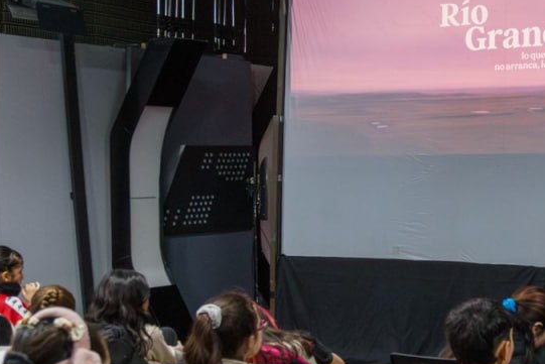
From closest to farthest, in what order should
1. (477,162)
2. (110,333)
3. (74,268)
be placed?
1. (110,333)
2. (477,162)
3. (74,268)

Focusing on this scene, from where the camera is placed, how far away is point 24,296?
465cm

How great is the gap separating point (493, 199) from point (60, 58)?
3518 millimetres

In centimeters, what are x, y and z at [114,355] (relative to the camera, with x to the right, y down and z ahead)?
(-56, 63, 364)

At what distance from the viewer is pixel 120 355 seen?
12.0 ft

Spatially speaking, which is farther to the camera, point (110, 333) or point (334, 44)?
point (334, 44)

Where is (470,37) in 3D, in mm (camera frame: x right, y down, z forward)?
(1364, -994, 6707)

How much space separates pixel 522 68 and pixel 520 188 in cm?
81

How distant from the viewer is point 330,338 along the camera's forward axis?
732cm

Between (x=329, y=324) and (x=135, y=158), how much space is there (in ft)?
7.10

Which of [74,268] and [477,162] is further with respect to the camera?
[74,268]

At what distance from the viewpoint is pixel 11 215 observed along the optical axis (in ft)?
24.5

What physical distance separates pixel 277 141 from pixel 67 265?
188 centimetres

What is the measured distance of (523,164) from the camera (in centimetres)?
650

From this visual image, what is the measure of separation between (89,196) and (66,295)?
14.7 ft

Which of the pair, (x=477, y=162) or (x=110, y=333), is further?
(x=477, y=162)

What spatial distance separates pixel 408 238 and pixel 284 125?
1.35 meters

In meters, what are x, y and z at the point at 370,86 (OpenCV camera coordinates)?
(0.71, -0.69, 7.14)

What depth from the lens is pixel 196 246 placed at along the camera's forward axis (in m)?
8.57

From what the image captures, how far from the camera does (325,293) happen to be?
7341 mm

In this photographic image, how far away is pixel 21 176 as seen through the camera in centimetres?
756

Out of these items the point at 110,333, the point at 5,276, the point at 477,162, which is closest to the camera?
the point at 110,333

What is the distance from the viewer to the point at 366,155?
23.5ft
